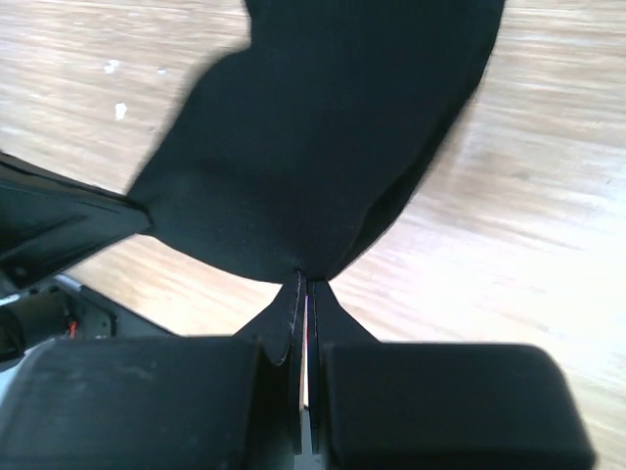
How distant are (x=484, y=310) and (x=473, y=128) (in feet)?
0.401

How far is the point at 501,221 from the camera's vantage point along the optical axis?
24.5 centimetres

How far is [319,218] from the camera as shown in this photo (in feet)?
0.912

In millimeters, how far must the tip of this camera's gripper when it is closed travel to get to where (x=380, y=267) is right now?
151

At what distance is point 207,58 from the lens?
0.319m

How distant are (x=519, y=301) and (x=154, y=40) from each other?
367mm

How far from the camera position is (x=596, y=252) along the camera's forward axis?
22.4cm

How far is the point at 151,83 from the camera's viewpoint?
0.356 metres

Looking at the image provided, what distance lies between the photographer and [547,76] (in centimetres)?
21.6

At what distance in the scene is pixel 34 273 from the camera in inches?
8.47

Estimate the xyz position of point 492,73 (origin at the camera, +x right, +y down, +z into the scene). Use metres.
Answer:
(0.107, -0.097, 0.228)

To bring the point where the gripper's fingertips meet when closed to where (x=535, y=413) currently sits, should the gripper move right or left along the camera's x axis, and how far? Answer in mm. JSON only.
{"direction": "right", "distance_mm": 21}

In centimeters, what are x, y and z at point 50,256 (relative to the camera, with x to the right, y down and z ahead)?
(-15.2, 1.2, 21.9)

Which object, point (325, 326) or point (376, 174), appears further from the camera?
point (376, 174)

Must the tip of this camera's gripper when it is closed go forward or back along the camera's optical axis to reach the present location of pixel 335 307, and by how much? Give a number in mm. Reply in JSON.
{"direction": "back", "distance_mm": 46}

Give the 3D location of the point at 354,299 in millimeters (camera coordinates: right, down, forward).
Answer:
(32, 52, 307)

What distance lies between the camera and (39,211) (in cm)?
20.5

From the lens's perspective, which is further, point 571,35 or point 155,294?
point 155,294

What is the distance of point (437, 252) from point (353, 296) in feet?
0.252

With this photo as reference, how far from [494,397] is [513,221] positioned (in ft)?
0.781

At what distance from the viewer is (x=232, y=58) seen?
303mm

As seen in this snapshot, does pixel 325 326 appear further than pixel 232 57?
No

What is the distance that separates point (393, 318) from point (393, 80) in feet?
0.564

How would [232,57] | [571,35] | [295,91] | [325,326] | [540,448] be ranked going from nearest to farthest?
[540,448] → [325,326] → [571,35] → [295,91] → [232,57]

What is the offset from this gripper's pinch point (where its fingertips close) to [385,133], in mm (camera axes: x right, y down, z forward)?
(51, -86, 108)

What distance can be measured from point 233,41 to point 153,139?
0.129 metres

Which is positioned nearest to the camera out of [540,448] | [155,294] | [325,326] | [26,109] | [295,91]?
[540,448]
